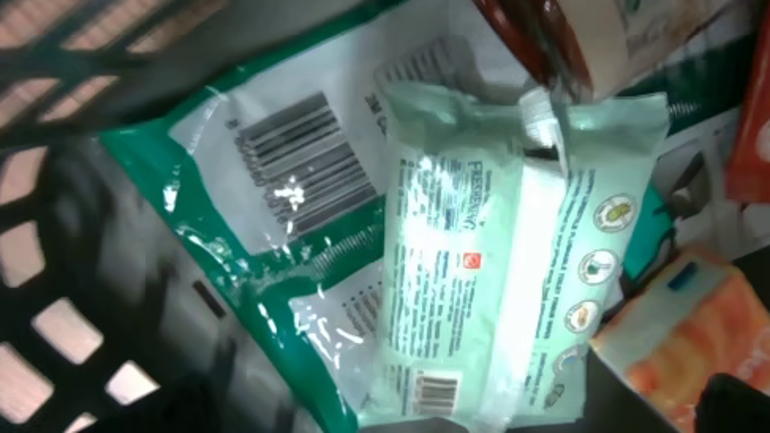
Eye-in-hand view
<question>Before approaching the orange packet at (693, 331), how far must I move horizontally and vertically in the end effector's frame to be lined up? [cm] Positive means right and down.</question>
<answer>(+7.8, +3.3)</answer>
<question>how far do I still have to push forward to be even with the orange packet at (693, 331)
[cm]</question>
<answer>6.1</answer>
